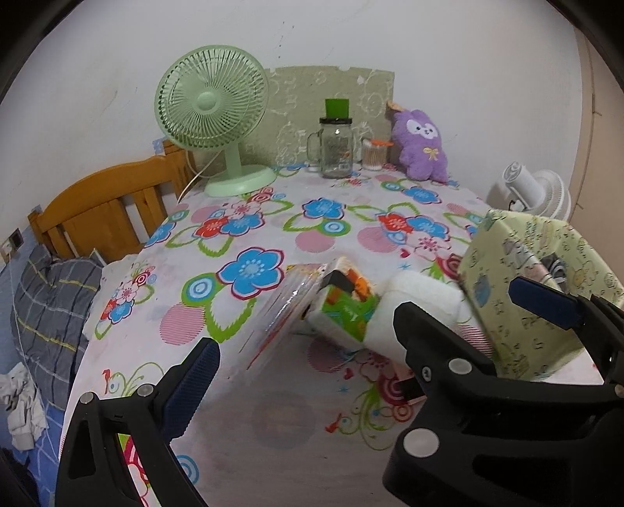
Looking at this photo, what's the depth of pixel (169, 193)?
Close to 59.9 cm.
If I'm looking through this camera, how far away is pixel (412, 86)?
It's about 47.2 cm away.
what's the real distance pixel (119, 258) to pixel (375, 106)
98.8 cm
Distance of pixel (152, 252) from the lens?
Around 32.5 cm.
Does pixel (119, 258) appear closer to the camera than pixel (324, 347) in this picture?
no
Any idea how far pixel (412, 86) is from pixel (315, 154)?
Best guess: 35.2 cm.
